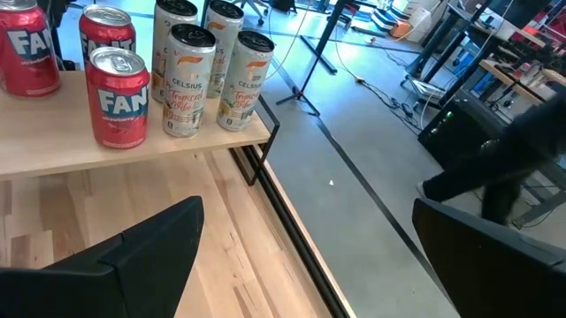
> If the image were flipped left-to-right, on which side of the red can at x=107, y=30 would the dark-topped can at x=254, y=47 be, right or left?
left
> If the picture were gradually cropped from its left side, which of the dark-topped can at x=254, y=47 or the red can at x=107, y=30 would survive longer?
the dark-topped can
